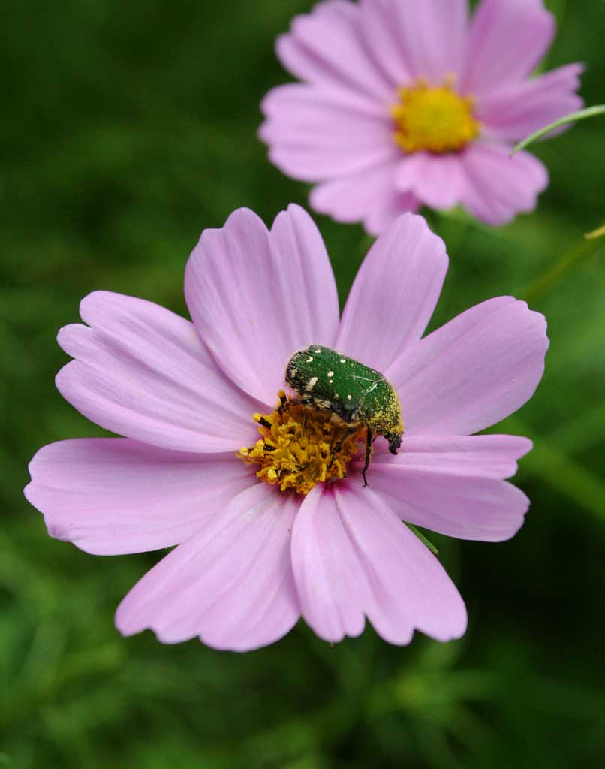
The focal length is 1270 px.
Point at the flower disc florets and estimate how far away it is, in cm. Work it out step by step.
Pixel: (300, 447)
Opposite edges: (241, 448), (359, 447)
Apparent span = √((359 - 241)² + (448 - 447)²) = 118 px
Real span ≈ 1.4 cm
Depth = focal length · real span / apparent span = 1270 · 1.4 / 118 = 15.1 cm
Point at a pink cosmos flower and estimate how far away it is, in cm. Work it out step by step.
Pixel: (241, 378)
Opposite edges: (25, 493), (537, 382)
Apparent span = √((537 - 25)² + (493 - 382)²) = 524 px
Real span ≈ 5.8 cm
Depth = focal length · real span / apparent span = 1270 · 5.8 / 524 = 14.1 cm
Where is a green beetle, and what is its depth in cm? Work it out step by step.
Pixel: (348, 393)
Opposite edges: (294, 354), (401, 435)
Apparent span = √((401 - 294)² + (435 - 354)²) = 134 px
Real span ≈ 1.5 cm
Depth = focal length · real span / apparent span = 1270 · 1.5 / 134 = 14.2 cm
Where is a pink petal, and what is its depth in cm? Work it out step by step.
Pixel: (130, 492)
Opposite edges: (25, 493), (253, 481)
Apparent span = √((253 - 25)² + (493 - 481)²) = 228 px
Real span ≈ 2.5 cm
Depth = focal length · real span / apparent span = 1270 · 2.5 / 228 = 13.9 cm
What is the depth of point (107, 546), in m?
0.132
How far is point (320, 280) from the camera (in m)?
0.147
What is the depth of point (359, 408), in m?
0.136
